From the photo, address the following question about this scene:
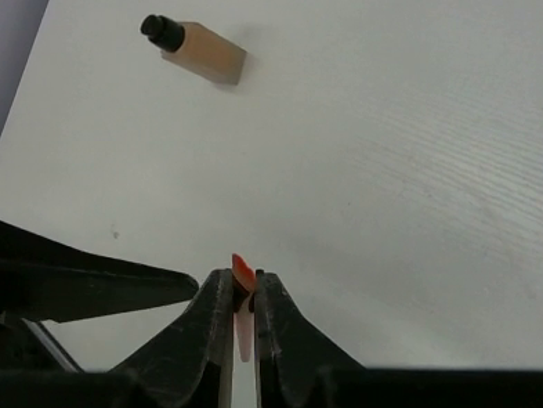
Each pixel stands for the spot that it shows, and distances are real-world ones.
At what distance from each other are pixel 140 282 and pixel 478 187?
23.6 centimetres

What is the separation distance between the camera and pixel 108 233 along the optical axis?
54.0 centimetres

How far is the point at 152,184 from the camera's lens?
1.683 ft

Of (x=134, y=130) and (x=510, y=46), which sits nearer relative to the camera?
(x=510, y=46)

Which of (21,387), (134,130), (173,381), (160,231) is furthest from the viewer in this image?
(134,130)

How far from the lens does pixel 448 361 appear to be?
33.9 cm

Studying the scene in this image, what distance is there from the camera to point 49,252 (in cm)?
17.9

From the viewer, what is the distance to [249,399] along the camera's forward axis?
417mm

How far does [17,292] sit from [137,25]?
43.3 cm

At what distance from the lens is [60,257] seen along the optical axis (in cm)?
18.0

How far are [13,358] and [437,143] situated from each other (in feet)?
0.919

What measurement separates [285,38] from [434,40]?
126 mm

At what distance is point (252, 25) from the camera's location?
0.469 m

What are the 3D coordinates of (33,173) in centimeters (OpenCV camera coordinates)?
(-28.4, -3.6, 63.5)

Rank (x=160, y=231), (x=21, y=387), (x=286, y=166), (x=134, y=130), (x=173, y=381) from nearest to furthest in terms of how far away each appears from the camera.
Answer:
(x=21, y=387), (x=173, y=381), (x=286, y=166), (x=160, y=231), (x=134, y=130)

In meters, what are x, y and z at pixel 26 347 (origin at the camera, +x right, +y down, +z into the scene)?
(-0.097, 0.057, 0.210)

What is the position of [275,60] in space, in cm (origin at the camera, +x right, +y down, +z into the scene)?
(0.3, -11.8, 45.0)

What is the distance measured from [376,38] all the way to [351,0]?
4.0 cm

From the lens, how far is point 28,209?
63.0 centimetres

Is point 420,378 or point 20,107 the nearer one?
point 420,378

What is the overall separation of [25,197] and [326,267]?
1.367 ft

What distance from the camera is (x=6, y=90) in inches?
28.31

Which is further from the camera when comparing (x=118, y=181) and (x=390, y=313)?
(x=118, y=181)
